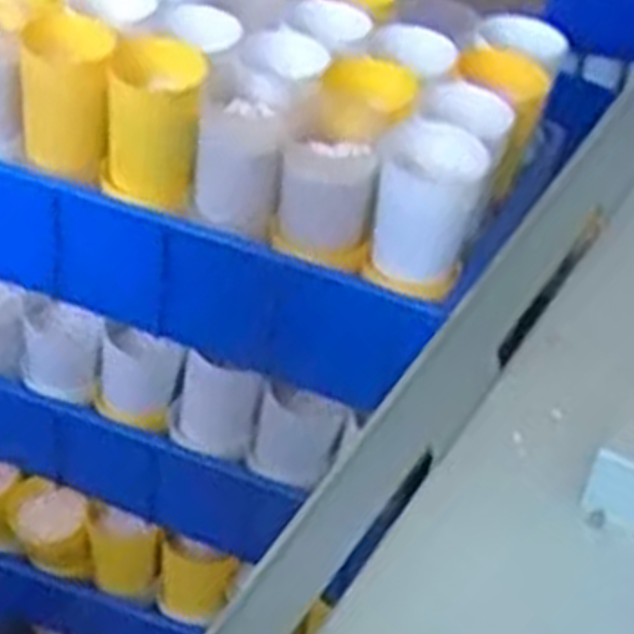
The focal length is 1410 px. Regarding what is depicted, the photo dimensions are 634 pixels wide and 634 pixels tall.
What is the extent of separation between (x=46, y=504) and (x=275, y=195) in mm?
367

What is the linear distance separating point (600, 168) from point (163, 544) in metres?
0.52

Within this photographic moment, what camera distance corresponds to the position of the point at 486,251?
3.171ft

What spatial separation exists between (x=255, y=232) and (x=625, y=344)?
506 millimetres

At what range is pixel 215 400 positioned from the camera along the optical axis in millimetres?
1005

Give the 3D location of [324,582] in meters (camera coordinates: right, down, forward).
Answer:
(0.006, 0.190, 1.002)

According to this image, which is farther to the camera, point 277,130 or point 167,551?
point 167,551

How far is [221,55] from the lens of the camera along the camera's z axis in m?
0.98

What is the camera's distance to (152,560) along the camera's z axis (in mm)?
1117

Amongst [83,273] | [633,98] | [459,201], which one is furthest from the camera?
[633,98]

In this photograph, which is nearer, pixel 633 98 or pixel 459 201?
pixel 459 201

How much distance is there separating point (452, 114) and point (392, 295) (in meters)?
0.12

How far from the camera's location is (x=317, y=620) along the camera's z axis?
1056mm

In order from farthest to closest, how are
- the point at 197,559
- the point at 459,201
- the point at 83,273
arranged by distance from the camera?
1. the point at 197,559
2. the point at 83,273
3. the point at 459,201

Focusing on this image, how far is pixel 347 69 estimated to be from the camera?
98.8cm

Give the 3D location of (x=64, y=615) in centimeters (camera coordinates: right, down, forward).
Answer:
(-21.8, 25.6, 118.7)

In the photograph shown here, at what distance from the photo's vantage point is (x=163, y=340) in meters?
1.00

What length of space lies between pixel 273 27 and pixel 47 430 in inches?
13.68

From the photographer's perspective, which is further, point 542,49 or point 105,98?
point 542,49

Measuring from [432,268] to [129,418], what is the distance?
278 mm

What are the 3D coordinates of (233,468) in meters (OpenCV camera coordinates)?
(-0.061, 0.111, 1.025)

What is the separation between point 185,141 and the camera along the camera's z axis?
3.066 feet

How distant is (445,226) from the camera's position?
2.924ft
